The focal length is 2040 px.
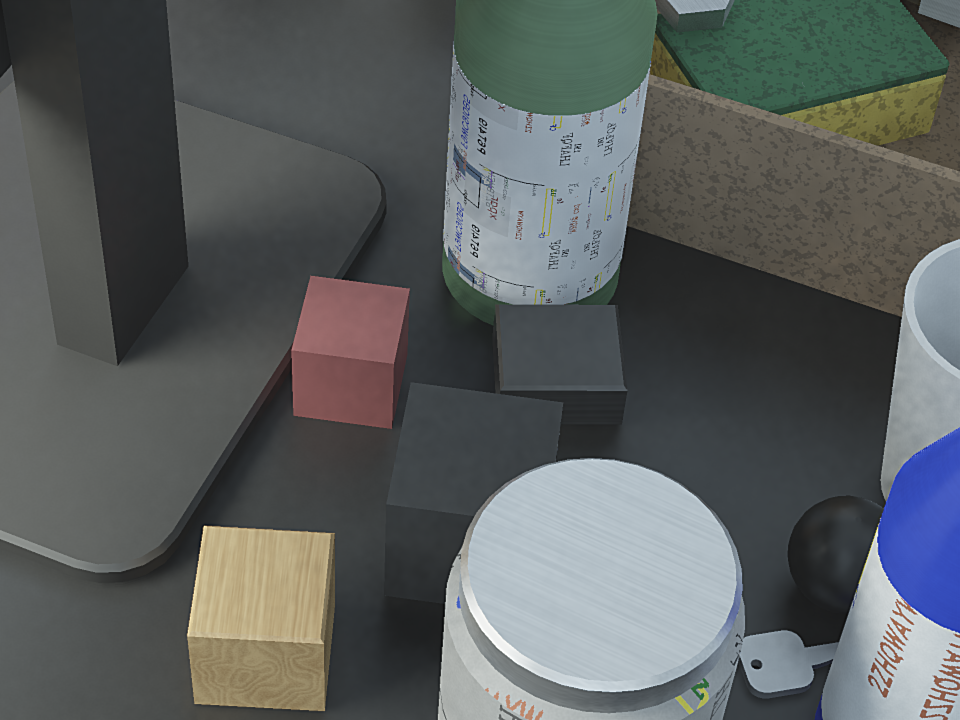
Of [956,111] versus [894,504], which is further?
[956,111]

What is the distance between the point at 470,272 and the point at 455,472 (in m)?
0.122

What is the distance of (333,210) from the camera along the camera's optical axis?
0.797 meters

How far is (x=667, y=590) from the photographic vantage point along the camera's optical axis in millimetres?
567

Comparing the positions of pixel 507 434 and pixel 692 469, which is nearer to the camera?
pixel 507 434

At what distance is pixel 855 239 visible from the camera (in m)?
0.770

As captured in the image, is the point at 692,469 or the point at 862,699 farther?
the point at 692,469

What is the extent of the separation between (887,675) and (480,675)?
0.124m

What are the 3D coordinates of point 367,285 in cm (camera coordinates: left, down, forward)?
(4.1, -2.7, 73.6)

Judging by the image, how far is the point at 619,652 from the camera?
0.553m

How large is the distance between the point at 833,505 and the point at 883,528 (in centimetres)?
10.1

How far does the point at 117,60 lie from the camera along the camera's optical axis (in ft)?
2.153

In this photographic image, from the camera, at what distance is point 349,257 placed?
2.565ft

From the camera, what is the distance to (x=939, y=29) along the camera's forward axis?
0.899 metres

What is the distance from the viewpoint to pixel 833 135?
74.4 centimetres

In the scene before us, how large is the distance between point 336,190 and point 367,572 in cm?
17.6

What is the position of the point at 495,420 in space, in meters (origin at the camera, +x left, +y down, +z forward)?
(-0.005, 0.020, 0.678)
